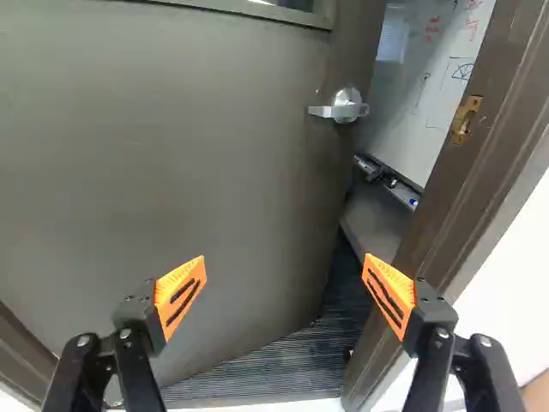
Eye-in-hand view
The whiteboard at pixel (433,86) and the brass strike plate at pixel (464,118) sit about 0.60 meters from each other.
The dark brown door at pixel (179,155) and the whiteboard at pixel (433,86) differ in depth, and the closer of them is the dark brown door.
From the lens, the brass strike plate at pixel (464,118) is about 0.31 meters away.
